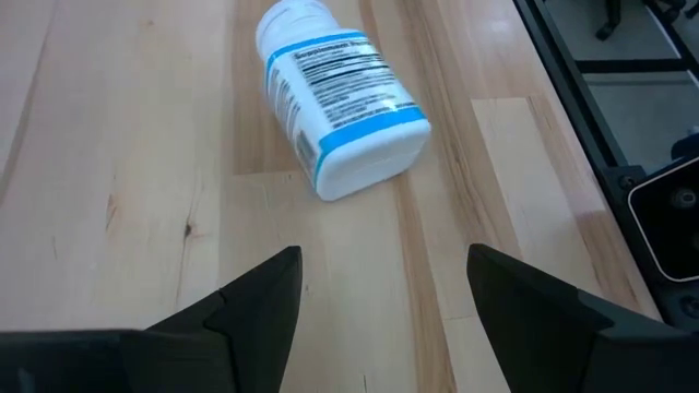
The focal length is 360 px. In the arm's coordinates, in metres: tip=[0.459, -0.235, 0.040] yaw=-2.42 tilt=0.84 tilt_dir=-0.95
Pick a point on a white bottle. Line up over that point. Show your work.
White bottle: at (341, 94)
Spot straight below the gripper: (367, 291)
Error right in the image ≈ -0.015 m
Error up in the image ≈ 0.062 m
Image right, in the arm's axes = (cos(yaw), sin(yaw)) = (cos(-2.42), sin(-2.42)) = (-0.751, -0.661)
Image up, in the arm's axes = (-sin(yaw), cos(yaw)) = (0.661, -0.751)
Move = error right × image right + error up × image up = -0.015 × (-0.751, -0.661) + 0.062 × (0.661, -0.751) = (0.052, -0.037) m
Goal = tip + move = (0.459, -0.235) + (0.052, -0.037) = (0.511, -0.272) m
Distance to move = √(0.052² + (-0.037)²) = 0.064 m
Already lined up (within 0.02 m)? 0.064 ≥ 0.02, so no
